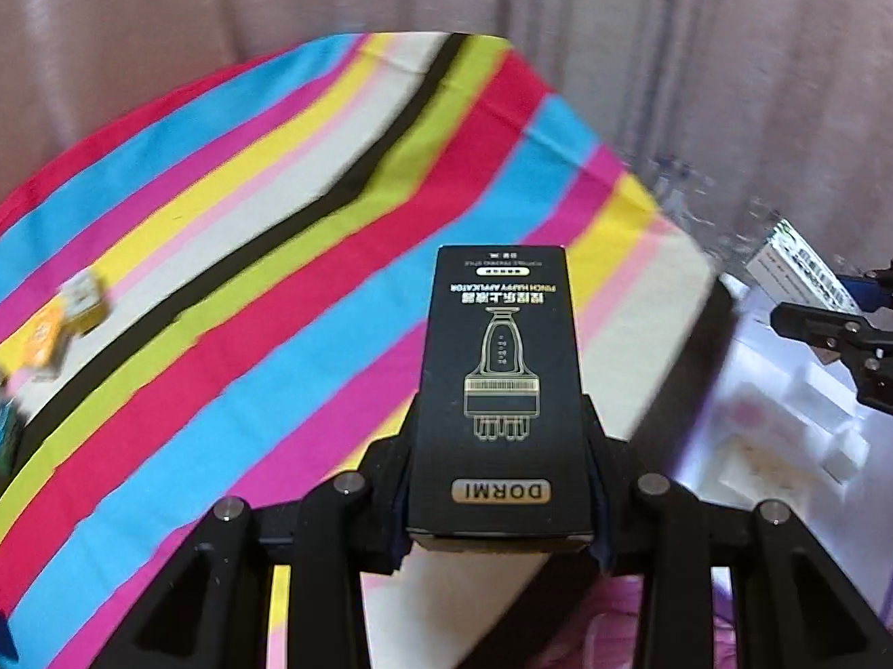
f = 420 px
Q1. Compared with the striped multicoloured cloth located at 261,220, is the black DORMI box located at 498,459 closer to the camera or farther from it?
A1. Closer.

Q2. Is the width of the black DORMI box located at 498,459 under 3 inches? Yes or no?
A2. Yes.

Q3. Seen from the wrist camera, is moving the black DORMI box located at 498,459 toward the striped multicoloured cloth located at 261,220 a move to the right or to the left?
A3. Left.

Q4. Toward the black DORMI box located at 498,459 in the image: is the striped multicoloured cloth located at 261,220 moved up or down?
A4. Down.

